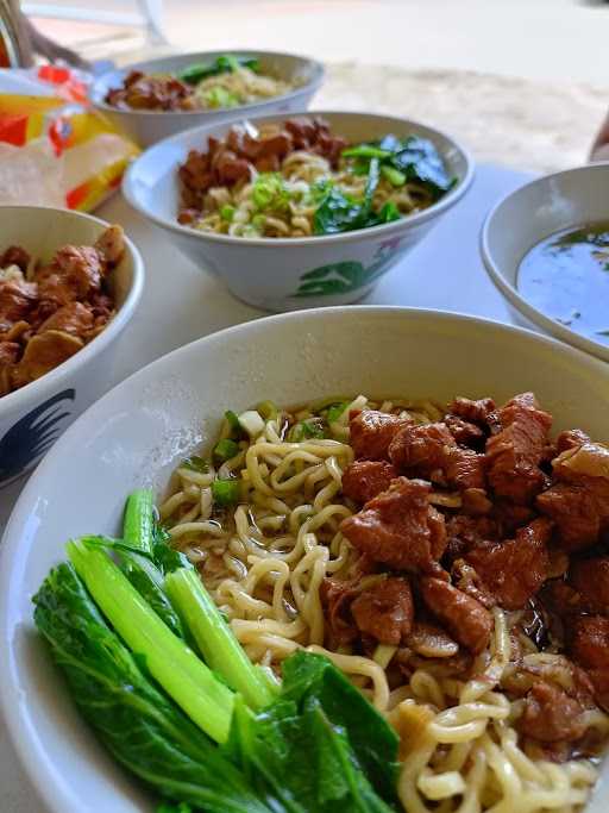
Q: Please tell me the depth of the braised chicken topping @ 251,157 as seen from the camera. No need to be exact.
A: approx. 67 centimetres
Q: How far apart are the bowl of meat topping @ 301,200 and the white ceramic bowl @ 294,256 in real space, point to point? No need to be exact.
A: approx. 9 centimetres
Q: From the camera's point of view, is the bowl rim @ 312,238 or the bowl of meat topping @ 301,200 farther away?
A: the bowl of meat topping
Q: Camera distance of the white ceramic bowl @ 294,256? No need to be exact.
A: approx. 54 centimetres
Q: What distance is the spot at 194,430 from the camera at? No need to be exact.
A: approx. 49 centimetres
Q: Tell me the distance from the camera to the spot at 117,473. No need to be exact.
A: approx. 45 centimetres
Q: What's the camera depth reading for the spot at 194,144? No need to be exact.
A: approx. 68 centimetres
